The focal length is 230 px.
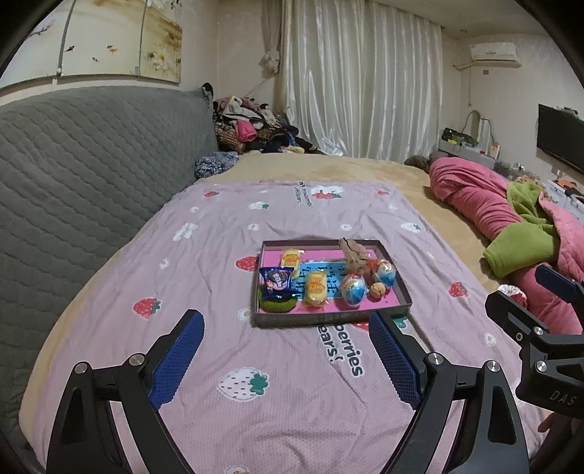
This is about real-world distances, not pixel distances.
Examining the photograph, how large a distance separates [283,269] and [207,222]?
1.167ft

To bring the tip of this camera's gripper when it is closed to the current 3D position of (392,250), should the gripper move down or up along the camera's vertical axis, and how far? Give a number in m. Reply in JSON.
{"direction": "up", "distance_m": 0.032}

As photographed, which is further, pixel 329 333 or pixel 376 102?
pixel 376 102

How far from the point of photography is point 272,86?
84.50 inches

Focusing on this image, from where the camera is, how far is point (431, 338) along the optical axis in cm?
33.4

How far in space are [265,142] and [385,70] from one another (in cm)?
187.9

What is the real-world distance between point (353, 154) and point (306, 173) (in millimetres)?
1637

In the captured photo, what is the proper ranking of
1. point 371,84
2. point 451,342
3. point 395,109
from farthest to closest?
point 395,109, point 371,84, point 451,342

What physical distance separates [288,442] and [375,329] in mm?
235

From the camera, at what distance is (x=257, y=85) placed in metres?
2.130

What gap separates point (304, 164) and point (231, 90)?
1.748 metres

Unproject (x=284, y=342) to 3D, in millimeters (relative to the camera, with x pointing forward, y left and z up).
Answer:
(362, 6, -158)

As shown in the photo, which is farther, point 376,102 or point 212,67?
point 376,102

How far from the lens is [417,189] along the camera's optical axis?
3.428 feet

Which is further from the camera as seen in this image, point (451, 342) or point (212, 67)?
point (212, 67)

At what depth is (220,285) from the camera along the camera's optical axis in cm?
46.7

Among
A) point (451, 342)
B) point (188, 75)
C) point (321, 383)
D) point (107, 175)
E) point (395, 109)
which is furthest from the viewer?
point (395, 109)

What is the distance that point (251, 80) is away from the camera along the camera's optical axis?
208.6cm

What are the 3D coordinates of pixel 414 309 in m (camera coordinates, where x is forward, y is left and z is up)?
(0.404, -0.260, -0.123)

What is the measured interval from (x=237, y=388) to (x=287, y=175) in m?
1.048

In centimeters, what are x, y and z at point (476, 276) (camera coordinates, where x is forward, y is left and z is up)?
(47.9, -54.3, -7.7)

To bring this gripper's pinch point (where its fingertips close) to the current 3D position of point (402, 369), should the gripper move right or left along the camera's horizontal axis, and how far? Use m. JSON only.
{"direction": "right", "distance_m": 0.046}

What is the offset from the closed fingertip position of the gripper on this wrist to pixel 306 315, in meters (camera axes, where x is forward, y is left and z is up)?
(0.252, -0.032, -0.081)

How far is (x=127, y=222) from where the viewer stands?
25.19 inches

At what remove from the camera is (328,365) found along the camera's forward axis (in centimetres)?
31.9

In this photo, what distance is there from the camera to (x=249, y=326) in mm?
385

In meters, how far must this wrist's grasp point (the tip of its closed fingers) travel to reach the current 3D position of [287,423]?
0.224
